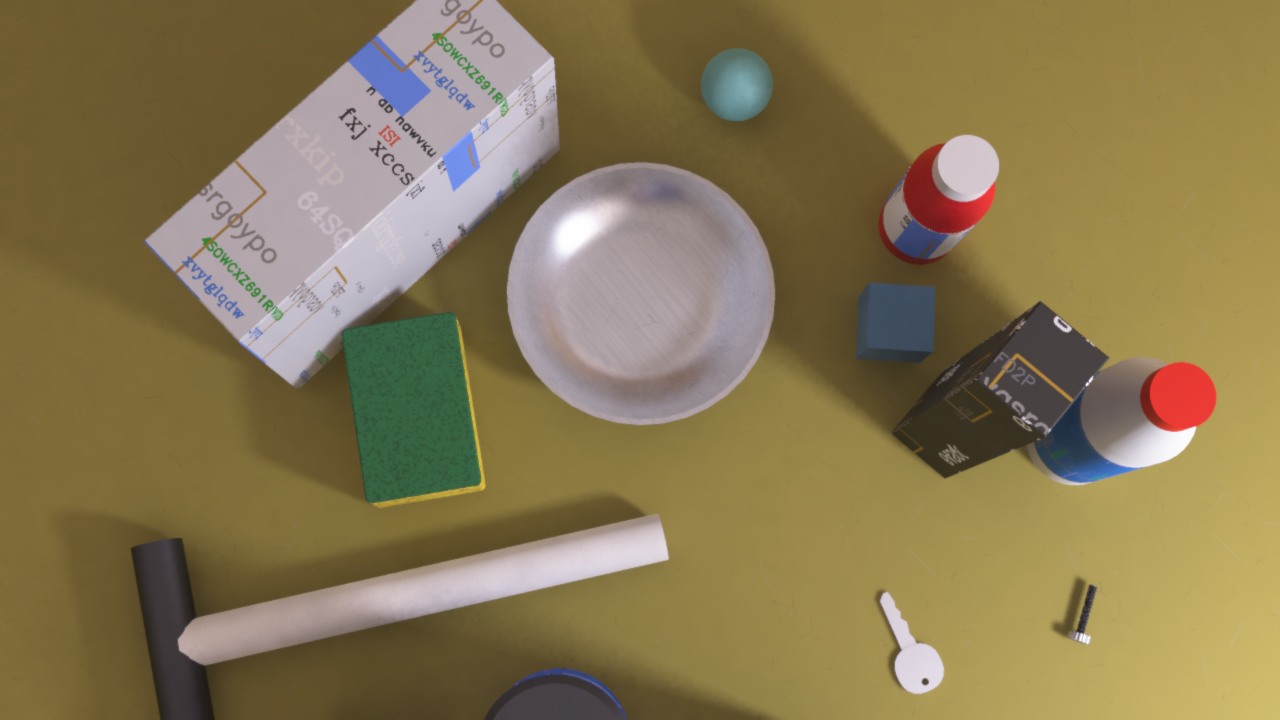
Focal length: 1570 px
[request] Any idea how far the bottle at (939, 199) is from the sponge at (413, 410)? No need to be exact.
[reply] around 11in
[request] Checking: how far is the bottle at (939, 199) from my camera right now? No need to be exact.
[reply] around 31in
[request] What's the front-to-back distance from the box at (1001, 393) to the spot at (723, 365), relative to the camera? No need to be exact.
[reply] around 7in
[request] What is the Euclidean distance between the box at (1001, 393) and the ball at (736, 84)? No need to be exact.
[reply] around 10in
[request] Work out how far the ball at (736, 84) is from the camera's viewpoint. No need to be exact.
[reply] around 34in
